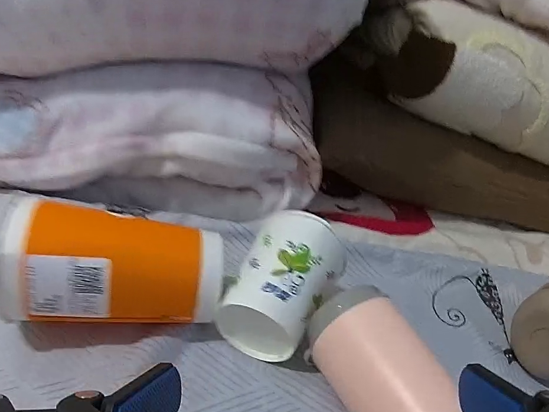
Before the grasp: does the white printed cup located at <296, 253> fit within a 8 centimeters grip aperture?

yes

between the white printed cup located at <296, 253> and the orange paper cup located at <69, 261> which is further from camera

white printed cup

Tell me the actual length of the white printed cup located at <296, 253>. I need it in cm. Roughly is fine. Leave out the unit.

10

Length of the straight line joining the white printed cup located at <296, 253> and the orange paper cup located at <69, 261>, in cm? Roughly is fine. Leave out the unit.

14

